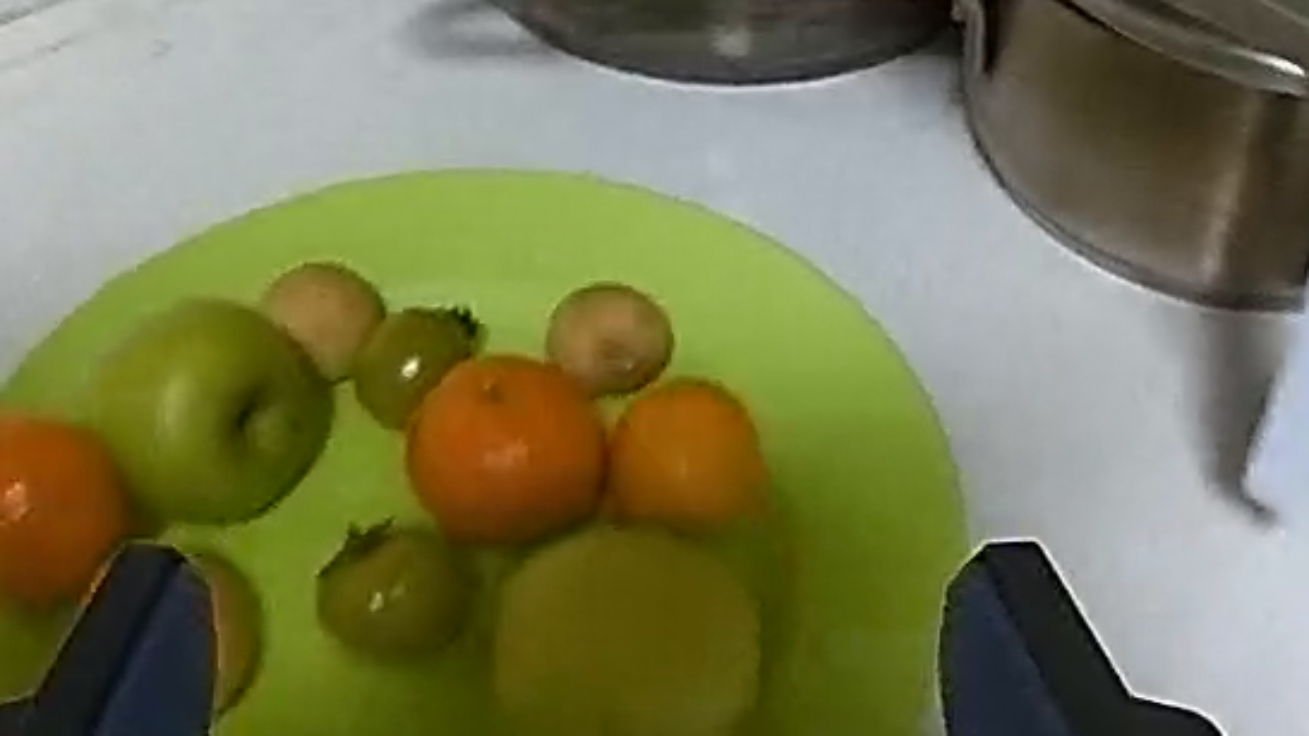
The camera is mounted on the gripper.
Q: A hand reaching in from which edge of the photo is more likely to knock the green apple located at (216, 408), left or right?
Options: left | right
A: left
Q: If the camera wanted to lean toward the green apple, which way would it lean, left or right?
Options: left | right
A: left
